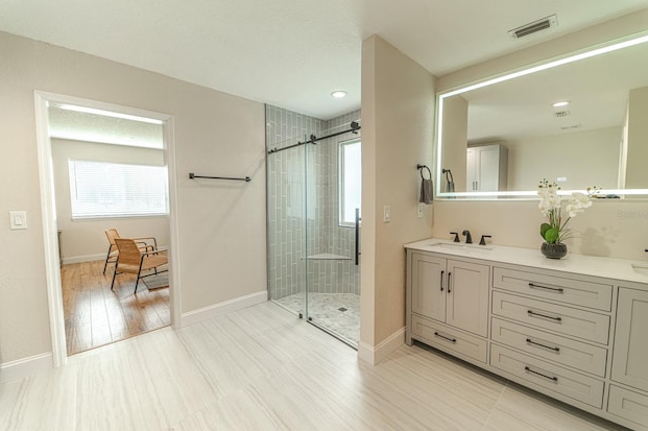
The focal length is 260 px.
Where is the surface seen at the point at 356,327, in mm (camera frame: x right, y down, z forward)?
(320, 1112, 2611)

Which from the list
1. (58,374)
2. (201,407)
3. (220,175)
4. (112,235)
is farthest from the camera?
(112,235)

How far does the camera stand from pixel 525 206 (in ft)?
6.79

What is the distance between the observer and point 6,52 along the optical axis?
1.73 meters

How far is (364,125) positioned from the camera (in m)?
1.95

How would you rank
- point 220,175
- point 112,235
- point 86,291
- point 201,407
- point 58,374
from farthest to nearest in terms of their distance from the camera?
point 112,235, point 86,291, point 220,175, point 58,374, point 201,407

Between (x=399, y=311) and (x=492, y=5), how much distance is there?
2.20 m

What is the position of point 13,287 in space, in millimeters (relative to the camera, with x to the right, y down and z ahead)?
(-2173, 503, 1803)

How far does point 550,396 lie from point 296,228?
2.54 metres

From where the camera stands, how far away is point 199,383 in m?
1.80

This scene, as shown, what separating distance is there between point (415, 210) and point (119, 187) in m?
6.25

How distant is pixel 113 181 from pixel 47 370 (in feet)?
15.8

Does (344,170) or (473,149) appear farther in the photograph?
(344,170)

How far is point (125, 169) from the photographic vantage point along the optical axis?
5.70 metres

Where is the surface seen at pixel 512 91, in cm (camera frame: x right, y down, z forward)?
(154, -101, 215)

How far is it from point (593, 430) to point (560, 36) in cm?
248

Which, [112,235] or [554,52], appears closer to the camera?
[554,52]

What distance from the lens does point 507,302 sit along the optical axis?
1.74 meters

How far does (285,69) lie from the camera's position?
90.1 inches

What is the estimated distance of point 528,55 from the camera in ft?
6.61

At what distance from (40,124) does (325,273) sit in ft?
9.27

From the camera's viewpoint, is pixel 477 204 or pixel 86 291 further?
pixel 86 291

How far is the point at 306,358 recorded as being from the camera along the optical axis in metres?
2.09
